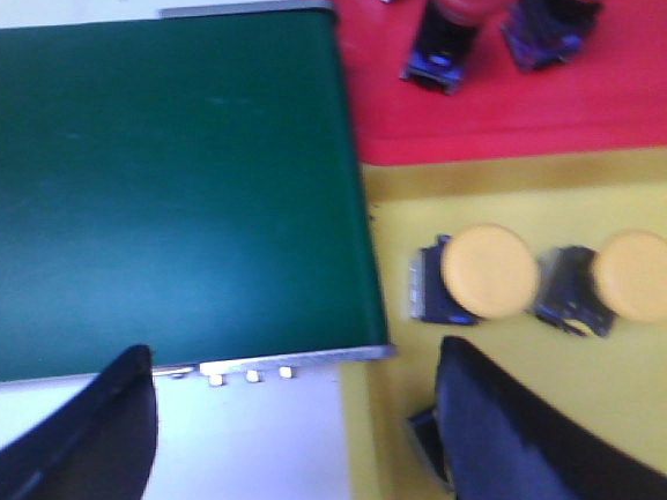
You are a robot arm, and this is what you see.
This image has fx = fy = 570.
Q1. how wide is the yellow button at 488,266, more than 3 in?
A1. nope

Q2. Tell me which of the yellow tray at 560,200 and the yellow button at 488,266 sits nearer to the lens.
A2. the yellow button

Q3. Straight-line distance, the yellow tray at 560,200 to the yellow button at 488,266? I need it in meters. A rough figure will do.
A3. ~0.12 m

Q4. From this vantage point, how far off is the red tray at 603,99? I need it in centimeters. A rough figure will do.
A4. ~33 cm

